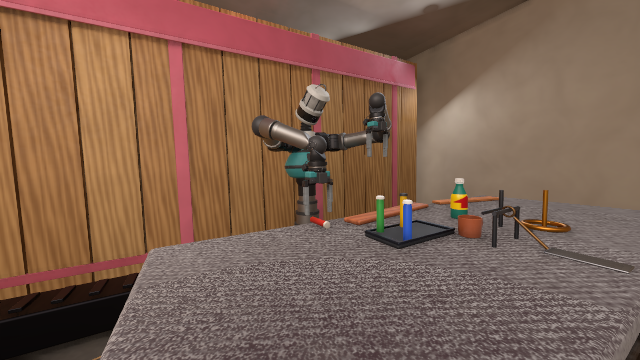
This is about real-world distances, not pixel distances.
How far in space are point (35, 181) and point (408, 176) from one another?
3.358m

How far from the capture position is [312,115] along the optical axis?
1.241 m

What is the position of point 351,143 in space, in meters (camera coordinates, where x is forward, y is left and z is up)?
(1.316, -0.177, 0.206)

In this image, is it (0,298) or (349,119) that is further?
(349,119)

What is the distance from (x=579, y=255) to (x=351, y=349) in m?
0.579

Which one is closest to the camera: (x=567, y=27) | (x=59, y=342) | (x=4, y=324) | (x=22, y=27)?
(x=4, y=324)

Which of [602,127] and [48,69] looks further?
[602,127]

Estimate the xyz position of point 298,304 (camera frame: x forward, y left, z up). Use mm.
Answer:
(364, 34, -194)

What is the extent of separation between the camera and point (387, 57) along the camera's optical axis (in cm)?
280.6

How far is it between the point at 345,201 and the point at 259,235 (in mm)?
1939

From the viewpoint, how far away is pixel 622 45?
1878 millimetres

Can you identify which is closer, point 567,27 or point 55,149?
point 55,149

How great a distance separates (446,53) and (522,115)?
1291mm

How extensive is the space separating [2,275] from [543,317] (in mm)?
2480

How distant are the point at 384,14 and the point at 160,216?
9.591 ft

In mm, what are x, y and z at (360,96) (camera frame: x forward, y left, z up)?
(2637, -457, 942)

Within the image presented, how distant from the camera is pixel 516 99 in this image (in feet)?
8.190

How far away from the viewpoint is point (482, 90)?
277.5 centimetres

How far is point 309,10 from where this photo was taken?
8.023 feet

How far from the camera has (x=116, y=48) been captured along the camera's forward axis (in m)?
1.597

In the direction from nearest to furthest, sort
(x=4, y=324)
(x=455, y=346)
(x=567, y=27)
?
(x=455, y=346) → (x=4, y=324) → (x=567, y=27)

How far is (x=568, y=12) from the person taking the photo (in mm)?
2128

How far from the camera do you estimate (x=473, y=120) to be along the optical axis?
113.39 inches
